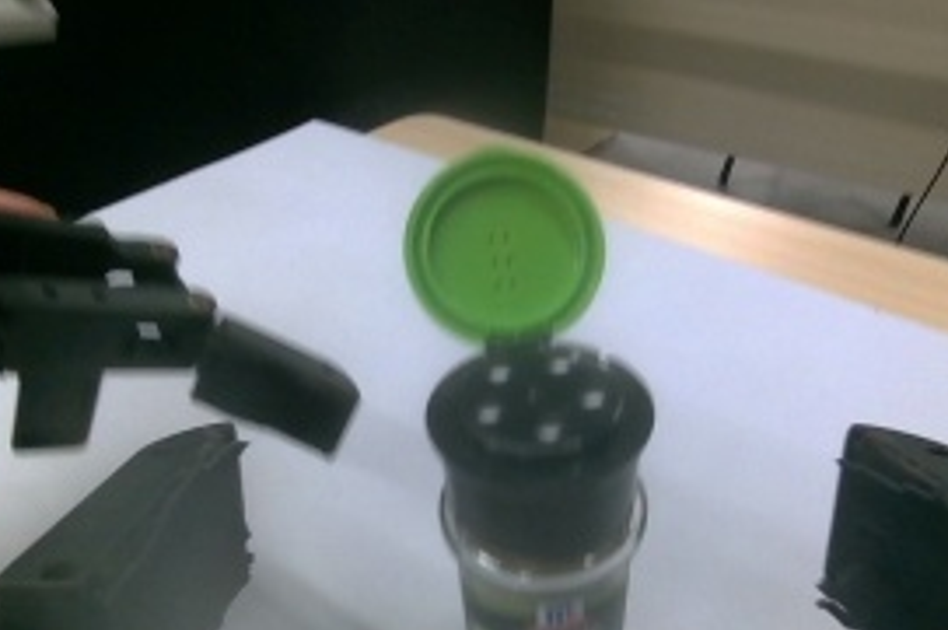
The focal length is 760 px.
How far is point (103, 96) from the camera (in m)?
0.734
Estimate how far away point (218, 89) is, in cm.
82.4
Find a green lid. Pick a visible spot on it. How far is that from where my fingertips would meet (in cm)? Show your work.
Where the fingertips would meet: at (527, 460), depth: about 11.2 cm
Green lid: at (501, 250), depth: about 15.9 cm
Ahead = object depth - fingertip depth = 15.9 - 11.2 = 4.7 cm
Right of the fingertips: about -0.2 cm
Down from the fingertips: about -4.1 cm
Distance = sqrt(ahead^2 + right^2 + down^2) = sqrt(4.7^2 + (-0.2)^2 + (-4.1)^2) = 6.2 cm
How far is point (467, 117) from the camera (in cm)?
115.6
